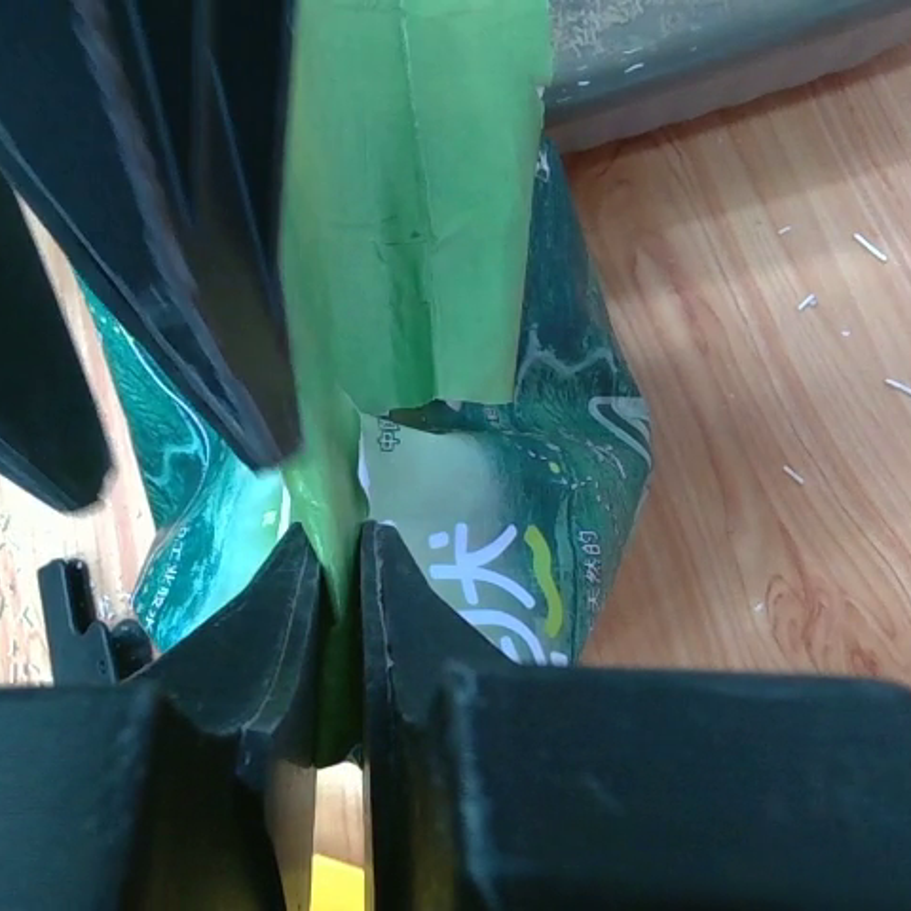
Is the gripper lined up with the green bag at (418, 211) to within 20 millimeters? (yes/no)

no

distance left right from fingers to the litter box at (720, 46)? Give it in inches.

4.5 inches to the right

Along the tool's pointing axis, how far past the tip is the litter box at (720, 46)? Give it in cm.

15.8 centimeters

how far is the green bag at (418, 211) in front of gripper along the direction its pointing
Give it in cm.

6.0 centimeters

